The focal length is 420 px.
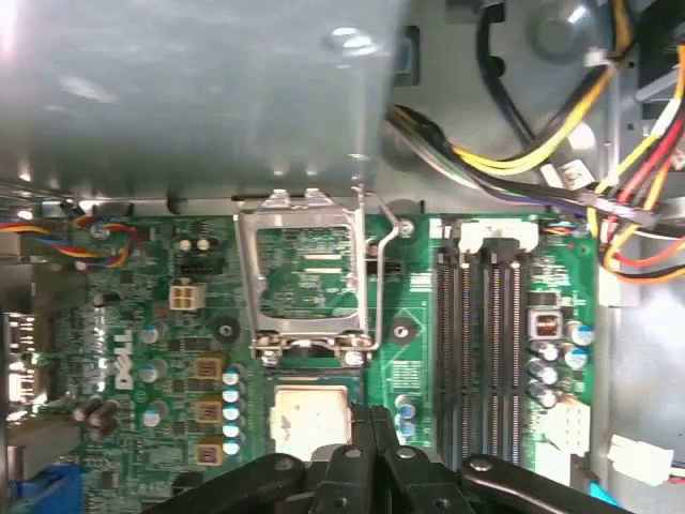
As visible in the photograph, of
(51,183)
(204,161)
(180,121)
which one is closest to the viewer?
(180,121)

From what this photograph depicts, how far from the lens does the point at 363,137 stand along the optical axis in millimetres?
92

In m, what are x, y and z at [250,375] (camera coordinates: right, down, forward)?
(-0.039, 0.048, 0.181)

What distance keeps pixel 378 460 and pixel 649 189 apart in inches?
4.66

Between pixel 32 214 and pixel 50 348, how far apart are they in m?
0.060

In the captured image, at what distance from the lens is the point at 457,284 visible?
17.1cm

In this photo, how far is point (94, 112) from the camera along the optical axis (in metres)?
0.075

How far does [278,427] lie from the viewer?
174 mm

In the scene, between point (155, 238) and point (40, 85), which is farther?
point (155, 238)

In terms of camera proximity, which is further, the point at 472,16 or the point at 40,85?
the point at 472,16

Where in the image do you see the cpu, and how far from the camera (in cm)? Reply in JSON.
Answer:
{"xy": [310, 419], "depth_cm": 17.4}

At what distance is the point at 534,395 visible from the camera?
16.9cm

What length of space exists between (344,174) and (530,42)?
0.385 feet

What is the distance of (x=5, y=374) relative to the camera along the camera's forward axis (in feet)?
0.439

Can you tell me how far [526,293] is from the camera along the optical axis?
6.81 inches

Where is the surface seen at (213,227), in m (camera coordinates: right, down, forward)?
(-0.055, -0.015, 0.181)

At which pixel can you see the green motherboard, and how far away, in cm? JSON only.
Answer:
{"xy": [139, 354], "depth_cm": 18.4}

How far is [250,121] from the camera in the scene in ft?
0.263

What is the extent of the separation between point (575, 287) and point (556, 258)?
0.048 feet
